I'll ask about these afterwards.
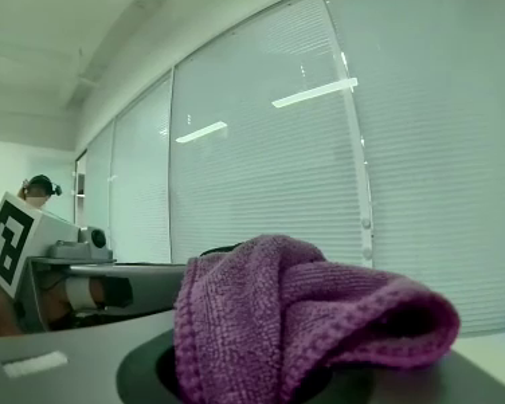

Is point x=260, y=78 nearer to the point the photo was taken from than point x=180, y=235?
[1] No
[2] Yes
[2] Yes
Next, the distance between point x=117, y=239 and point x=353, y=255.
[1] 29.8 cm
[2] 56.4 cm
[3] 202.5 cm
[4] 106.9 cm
[3] 202.5 cm
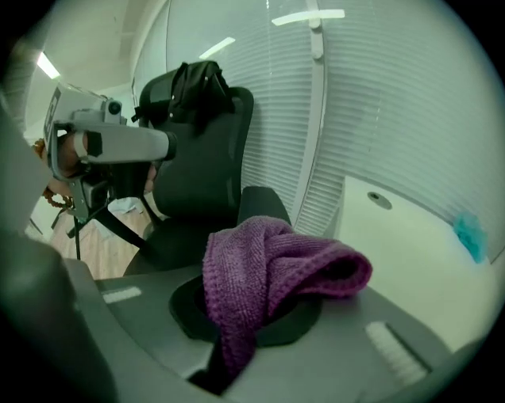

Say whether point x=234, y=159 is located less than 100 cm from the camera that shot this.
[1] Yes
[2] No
[1] Yes
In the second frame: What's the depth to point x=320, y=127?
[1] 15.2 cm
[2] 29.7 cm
[2] 29.7 cm
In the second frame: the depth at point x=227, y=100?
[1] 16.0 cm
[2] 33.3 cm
[2] 33.3 cm
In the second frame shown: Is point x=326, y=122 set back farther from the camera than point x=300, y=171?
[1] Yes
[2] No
[2] No
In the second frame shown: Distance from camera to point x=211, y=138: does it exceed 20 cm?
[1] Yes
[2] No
[1] Yes
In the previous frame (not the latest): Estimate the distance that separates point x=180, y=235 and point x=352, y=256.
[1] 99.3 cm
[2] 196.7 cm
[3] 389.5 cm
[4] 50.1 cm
[1] 99.3 cm
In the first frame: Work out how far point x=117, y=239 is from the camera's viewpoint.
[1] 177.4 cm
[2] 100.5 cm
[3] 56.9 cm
[1] 177.4 cm
